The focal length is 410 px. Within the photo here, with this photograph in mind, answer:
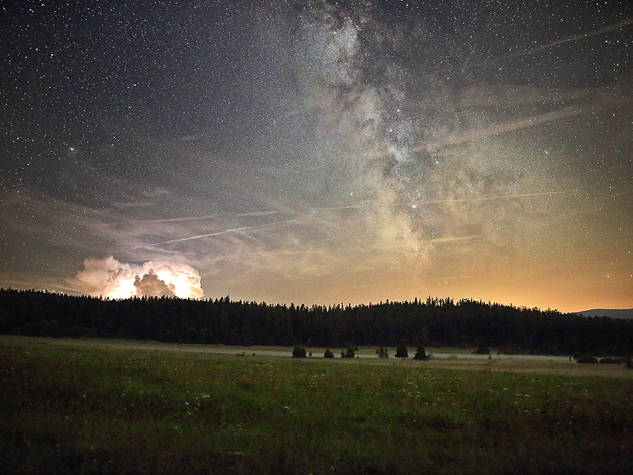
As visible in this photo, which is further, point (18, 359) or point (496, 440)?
point (18, 359)

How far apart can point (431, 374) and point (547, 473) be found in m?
21.7

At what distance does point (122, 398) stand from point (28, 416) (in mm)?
3838

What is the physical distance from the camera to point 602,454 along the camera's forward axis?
12.1 m

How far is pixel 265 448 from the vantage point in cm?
1267

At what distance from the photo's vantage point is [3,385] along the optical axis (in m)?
18.6

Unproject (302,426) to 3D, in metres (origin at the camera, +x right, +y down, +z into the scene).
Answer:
(-0.51, 6.96, 15.26)

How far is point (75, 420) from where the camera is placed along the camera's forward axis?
1520 centimetres

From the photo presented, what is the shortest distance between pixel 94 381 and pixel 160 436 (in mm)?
9236

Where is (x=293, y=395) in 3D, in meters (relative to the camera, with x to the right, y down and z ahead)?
(-1.13, 7.78, 20.36)

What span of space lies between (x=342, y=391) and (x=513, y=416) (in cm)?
871

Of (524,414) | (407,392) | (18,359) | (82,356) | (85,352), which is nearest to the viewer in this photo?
(524,414)

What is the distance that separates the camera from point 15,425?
1395 centimetres

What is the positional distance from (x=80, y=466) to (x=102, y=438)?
2.04m

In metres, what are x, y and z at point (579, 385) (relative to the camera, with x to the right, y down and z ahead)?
(15.40, 8.70, 23.80)

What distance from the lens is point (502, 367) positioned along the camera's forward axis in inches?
1896

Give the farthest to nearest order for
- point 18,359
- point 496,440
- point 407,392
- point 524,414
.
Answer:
point 18,359 → point 407,392 → point 524,414 → point 496,440

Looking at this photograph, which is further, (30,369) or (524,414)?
(30,369)

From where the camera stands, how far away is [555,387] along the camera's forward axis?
2356 centimetres

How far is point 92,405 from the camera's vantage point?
56.8ft

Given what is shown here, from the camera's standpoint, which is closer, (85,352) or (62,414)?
(62,414)

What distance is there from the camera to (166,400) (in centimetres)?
1837

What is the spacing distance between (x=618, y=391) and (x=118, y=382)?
83.3ft
